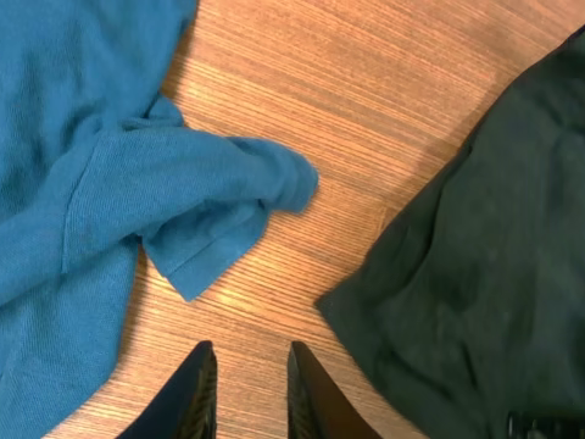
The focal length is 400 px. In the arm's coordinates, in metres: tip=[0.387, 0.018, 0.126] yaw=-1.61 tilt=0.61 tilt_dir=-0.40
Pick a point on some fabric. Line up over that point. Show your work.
Fabric: at (39, 168)
Going straight down, the gripper lands at: (197, 303)
Offset right in the picture ≈ -0.085 m
Offset up in the picture ≈ 0.072 m
Picture right, in the arm's axes = (cos(yaw), sin(yaw)) = (cos(-1.61), sin(-1.61)) = (-0.039, -0.999)
Picture up, in the arm's axes = (-sin(yaw), cos(yaw)) = (0.999, -0.039)
Move = offset right · picture right + offset up · picture up = -0.085 · (-0.039, -0.999) + 0.072 · (0.999, -0.039) = (0.075, 0.082) m
Goal = tip + move = (0.387, 0.018) + (0.075, 0.082) = (0.462, 0.100) m
Length of the move = √(0.075² + 0.082²) = 0.111 m
Already lined up (within 0.02 m)? 0.111 ≥ 0.02, so no
